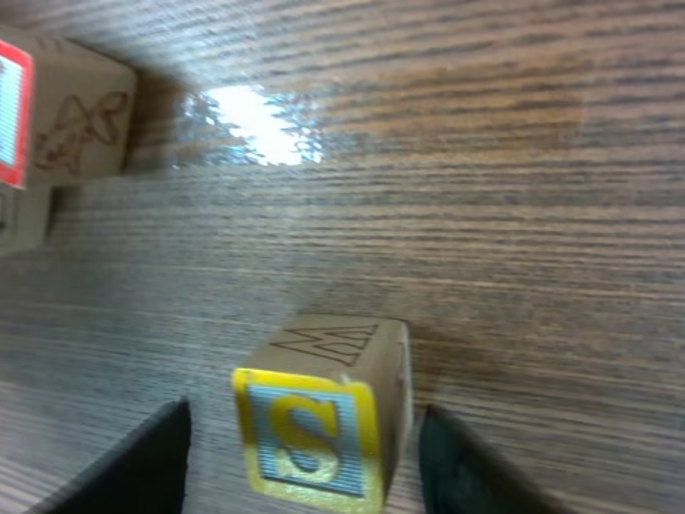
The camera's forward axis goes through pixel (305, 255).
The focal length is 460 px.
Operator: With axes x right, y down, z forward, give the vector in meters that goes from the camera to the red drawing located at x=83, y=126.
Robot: -0.053, -0.031, 0.109
